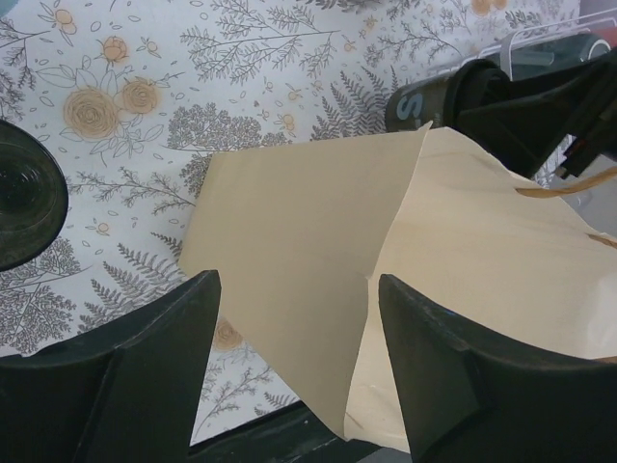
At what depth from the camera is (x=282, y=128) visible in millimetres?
388

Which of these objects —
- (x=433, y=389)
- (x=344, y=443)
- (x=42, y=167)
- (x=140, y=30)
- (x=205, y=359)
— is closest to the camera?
(x=433, y=389)

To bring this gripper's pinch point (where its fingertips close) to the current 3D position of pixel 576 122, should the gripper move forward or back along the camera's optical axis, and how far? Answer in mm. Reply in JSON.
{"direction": "forward", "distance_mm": 94}

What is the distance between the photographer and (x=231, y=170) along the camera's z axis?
301 millimetres

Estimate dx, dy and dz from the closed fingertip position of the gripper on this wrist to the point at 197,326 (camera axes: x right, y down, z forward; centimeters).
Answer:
(-3.1, 1.0, -3.2)

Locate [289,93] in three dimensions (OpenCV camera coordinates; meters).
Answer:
(-0.012, -0.145, 0.385)

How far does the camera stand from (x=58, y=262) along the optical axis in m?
0.310

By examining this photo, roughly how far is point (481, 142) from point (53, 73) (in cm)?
34.4

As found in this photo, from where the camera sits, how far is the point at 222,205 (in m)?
0.297

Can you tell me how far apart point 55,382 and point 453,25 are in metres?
0.563

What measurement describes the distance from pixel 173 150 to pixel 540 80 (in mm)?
330

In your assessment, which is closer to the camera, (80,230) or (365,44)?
(80,230)

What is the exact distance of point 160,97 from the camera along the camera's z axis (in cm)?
32.7

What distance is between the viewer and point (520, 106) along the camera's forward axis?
10.70 inches

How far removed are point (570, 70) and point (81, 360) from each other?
0.388 metres

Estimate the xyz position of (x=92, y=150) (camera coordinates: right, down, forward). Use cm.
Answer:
(-17.2, -6.9, 30.8)

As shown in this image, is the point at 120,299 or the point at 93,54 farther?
the point at 120,299

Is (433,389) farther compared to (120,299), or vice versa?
(120,299)

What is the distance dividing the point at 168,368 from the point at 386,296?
0.075 meters

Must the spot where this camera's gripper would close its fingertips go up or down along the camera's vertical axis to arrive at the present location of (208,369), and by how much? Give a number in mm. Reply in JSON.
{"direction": "down", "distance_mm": 122}

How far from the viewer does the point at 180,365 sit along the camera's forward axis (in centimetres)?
10.3

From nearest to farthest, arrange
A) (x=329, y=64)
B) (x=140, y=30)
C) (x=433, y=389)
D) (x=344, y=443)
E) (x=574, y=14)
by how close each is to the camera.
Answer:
(x=433, y=389) < (x=140, y=30) < (x=329, y=64) < (x=344, y=443) < (x=574, y=14)

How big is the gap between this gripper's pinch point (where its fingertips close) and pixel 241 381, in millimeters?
304

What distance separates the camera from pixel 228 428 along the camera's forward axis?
0.412 meters

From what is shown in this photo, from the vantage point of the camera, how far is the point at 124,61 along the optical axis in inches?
12.19

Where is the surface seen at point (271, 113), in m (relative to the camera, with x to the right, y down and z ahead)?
(-0.030, -0.122, 0.379)

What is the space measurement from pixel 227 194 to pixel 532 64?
38.7 cm
